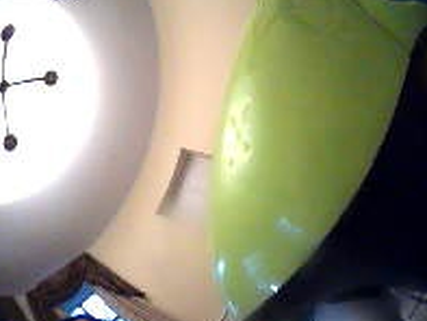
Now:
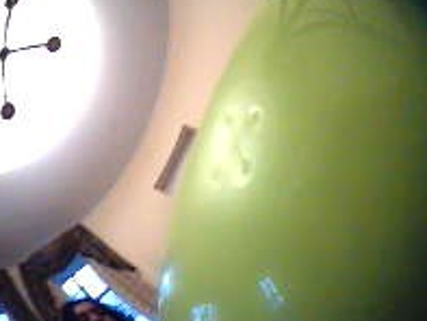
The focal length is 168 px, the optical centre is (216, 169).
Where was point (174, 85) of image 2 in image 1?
[168, 112]
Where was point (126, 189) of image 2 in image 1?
[130, 217]
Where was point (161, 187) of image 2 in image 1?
[163, 213]
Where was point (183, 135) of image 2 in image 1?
[183, 157]
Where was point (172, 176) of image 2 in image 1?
[174, 201]
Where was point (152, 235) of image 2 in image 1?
[159, 261]
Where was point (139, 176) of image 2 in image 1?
[142, 204]
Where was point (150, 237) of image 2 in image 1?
[157, 263]
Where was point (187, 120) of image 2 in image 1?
[185, 145]
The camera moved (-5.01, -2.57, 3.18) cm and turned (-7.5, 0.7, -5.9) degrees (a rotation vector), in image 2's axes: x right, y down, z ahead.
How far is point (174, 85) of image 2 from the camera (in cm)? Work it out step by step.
Match in image 1: (168, 112)
Lens distortion: too large to triangulate
Depth ≈ 335.5 cm
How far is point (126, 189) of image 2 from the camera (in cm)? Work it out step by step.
Match in image 1: (130, 217)
Lens distortion: too large to triangulate
Depth ≈ 330.1 cm
